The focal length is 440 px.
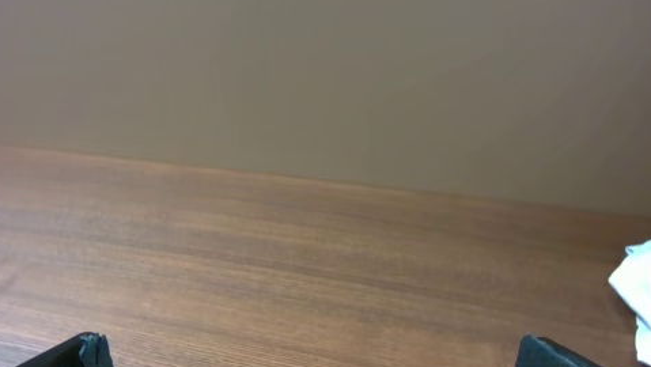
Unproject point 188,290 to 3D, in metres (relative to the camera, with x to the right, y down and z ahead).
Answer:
(-0.128, 0.100, 0.405)

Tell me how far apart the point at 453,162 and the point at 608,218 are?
0.207 meters

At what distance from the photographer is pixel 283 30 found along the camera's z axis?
565 mm

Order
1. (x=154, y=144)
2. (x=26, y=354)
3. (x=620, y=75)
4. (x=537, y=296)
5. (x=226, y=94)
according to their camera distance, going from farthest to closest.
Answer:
(x=154, y=144)
(x=226, y=94)
(x=620, y=75)
(x=537, y=296)
(x=26, y=354)

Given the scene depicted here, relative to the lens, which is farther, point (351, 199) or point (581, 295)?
point (351, 199)

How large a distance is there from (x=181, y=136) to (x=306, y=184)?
205mm

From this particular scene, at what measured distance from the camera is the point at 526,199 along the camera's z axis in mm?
599

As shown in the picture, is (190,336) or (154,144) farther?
(154,144)

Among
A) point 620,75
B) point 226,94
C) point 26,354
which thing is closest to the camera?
point 26,354

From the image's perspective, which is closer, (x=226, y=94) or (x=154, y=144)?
(x=226, y=94)

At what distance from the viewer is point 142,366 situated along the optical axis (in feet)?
1.054

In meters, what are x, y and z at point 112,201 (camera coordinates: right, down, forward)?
(-0.276, 0.024, 0.561)

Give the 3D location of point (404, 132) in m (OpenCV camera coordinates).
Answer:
(0.105, -0.068, 0.592)

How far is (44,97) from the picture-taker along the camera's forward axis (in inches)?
26.69

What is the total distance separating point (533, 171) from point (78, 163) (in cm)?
66.1

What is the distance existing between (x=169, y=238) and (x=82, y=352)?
1.392ft

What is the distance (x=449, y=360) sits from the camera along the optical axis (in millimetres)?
342

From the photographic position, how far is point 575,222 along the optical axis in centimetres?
56.0

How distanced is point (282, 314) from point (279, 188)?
0.849 feet

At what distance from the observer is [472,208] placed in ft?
1.915

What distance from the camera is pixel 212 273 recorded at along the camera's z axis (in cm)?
42.9

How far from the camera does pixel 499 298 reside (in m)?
0.414

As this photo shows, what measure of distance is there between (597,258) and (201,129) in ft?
1.747
